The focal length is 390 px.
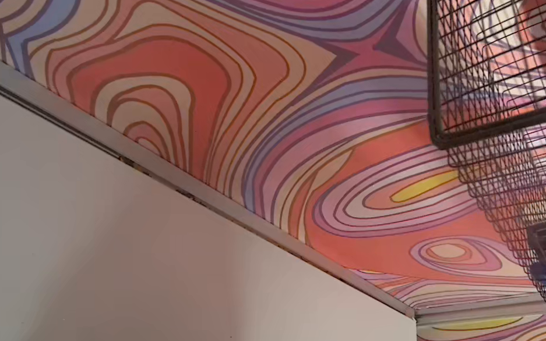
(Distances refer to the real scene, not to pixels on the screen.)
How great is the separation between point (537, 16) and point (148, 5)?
0.318m

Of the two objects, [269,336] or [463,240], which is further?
[463,240]

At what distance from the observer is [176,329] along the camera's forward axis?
45.4 cm

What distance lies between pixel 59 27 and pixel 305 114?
0.228 metres

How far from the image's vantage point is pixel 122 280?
0.430m

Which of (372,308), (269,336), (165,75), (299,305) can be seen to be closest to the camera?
(165,75)

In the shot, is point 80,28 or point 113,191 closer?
point 80,28

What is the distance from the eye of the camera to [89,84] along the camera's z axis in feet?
1.437

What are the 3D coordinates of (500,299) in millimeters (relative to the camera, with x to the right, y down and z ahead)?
(496, 265, 766)

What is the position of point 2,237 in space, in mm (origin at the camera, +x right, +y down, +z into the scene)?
(-213, 51, 376)

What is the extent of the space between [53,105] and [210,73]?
0.162m

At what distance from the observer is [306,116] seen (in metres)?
0.429

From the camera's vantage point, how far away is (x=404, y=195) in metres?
0.522

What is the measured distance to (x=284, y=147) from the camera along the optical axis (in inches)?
18.75

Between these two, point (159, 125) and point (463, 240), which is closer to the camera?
point (159, 125)

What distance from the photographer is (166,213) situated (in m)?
0.485

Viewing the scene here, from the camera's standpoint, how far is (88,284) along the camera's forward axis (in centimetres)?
40.8

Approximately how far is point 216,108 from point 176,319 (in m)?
0.219

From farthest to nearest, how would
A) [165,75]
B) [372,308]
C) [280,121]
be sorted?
[372,308]
[280,121]
[165,75]

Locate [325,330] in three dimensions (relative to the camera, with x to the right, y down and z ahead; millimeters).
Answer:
(88, 238, 614)

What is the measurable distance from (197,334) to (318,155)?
0.235 metres

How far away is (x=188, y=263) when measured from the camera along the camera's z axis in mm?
485
